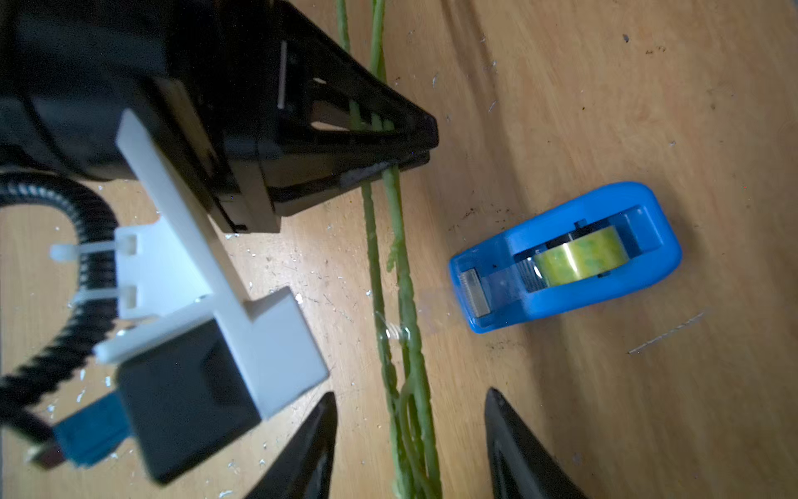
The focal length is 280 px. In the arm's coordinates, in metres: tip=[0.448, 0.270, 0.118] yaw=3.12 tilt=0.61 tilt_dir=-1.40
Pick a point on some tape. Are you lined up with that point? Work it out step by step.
Tape: at (579, 257)
Going straight down, the gripper lands at: (411, 388)
Offset right in the image: about 0.081 m
Offset up in the image: about 0.052 m
Image right, in the arm's axes = (cos(yaw), sin(yaw)) = (cos(3.12), sin(3.12)) = (-1.000, 0.022)
Image up, in the arm's axes = (-sin(yaw), cos(yaw)) = (-0.022, -1.000)
Move = offset right * image right + offset up * image up = 0.081 * (-1.000, 0.022) + 0.052 * (-0.022, -1.000) = (-0.082, -0.050) m
Target = tip + move = (0.448, 0.270) + (-0.082, -0.050) = (0.366, 0.220) m
Distance to move = sqrt((-0.082)^2 + (-0.050)^2) = 0.096 m
Lined up (within 0.02 m)? 0.096 >= 0.02, so no
